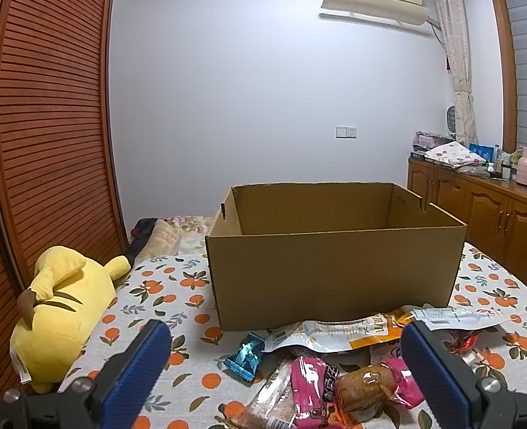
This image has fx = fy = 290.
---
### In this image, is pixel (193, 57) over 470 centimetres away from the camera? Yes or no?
No.

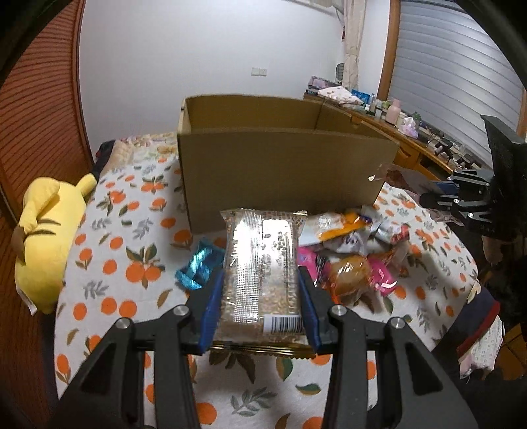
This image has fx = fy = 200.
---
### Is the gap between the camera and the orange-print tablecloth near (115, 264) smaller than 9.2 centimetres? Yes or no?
No.

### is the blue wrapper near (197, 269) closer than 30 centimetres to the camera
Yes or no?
Yes.

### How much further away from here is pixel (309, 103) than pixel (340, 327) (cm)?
32.7 centimetres.

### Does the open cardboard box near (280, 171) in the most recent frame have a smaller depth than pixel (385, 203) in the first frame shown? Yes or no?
Yes.

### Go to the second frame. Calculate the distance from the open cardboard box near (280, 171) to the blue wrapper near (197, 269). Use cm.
13.0 centimetres.

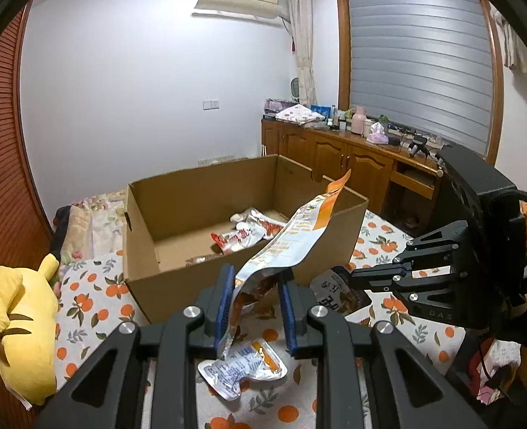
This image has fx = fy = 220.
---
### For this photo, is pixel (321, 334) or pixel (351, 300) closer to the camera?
Pixel (321, 334).

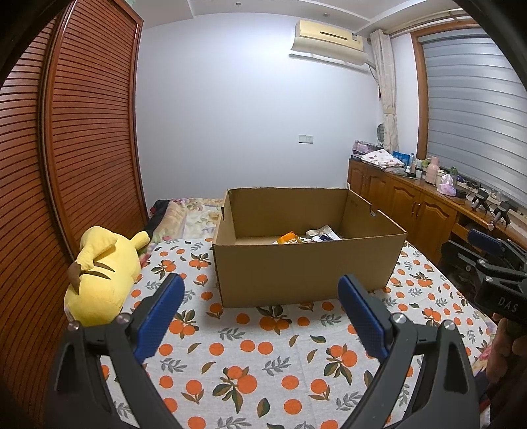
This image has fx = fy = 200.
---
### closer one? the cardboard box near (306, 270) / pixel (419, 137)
The cardboard box near (306, 270).

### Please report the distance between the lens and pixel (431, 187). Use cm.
120.3 centimetres.

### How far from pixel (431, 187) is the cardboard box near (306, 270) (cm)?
165.0 centimetres.

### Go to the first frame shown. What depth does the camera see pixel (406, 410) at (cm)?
19.4 centimetres.

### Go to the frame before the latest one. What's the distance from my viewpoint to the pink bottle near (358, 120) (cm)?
156.9 centimetres.

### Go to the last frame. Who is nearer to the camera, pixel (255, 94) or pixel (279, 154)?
Pixel (255, 94).

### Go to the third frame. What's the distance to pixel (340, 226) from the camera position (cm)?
26.5 centimetres.

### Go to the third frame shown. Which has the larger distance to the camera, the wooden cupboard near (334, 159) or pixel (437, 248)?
The wooden cupboard near (334, 159).

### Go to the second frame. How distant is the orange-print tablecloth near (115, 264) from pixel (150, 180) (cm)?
18.0 centimetres.

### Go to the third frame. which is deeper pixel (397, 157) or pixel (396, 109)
Pixel (396, 109).

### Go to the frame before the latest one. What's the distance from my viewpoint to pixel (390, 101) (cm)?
144.1 centimetres.

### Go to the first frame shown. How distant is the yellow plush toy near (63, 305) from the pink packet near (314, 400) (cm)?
52.6 centimetres.

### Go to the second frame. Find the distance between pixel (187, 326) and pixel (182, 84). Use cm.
212.1 centimetres.

